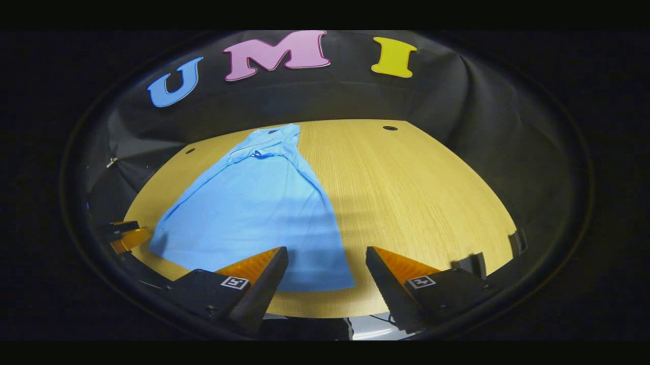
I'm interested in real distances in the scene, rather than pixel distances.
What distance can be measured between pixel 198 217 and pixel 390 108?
0.839 m

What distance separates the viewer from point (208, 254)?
0.180m

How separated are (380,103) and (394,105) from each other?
7.1 cm

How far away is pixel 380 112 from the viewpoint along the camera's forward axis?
1.918 ft

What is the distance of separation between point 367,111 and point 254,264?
73.9 cm

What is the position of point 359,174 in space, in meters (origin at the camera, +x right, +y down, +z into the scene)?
(0.071, -0.049, 0.317)

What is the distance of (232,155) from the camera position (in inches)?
15.17

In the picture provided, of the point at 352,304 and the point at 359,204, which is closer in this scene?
the point at 352,304

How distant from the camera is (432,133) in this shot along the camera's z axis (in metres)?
0.545

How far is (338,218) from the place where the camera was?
0.239 meters

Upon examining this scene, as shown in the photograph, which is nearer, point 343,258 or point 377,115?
point 343,258

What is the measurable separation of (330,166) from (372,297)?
12.06 inches

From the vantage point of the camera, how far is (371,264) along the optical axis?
0.126 m

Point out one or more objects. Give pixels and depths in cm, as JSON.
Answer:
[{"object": "wooden table", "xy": [406, 203], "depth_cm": 24.6}, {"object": "light blue polo shirt", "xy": [254, 208], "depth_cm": 26.0}]

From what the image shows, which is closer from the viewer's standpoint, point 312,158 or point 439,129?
point 312,158

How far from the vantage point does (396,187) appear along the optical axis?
0.276m

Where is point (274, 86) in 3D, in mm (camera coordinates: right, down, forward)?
(-201, -486, 417)

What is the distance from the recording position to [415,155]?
0.360 m
